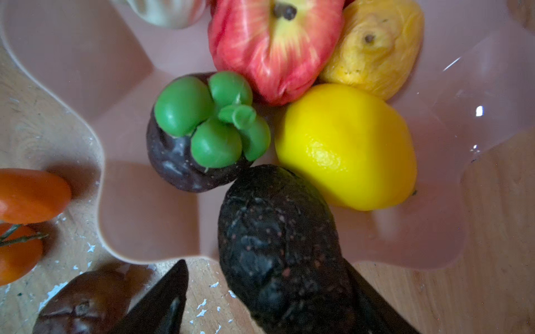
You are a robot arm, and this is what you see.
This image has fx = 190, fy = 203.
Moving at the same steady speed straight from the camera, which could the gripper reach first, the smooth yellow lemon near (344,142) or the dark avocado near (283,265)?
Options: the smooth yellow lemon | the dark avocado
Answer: the dark avocado
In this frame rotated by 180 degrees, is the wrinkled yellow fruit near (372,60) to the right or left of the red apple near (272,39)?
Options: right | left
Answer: left
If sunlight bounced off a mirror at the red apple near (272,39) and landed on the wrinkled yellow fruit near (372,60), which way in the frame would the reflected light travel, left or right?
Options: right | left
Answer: right
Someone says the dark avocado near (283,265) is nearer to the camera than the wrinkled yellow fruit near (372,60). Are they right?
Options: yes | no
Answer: yes
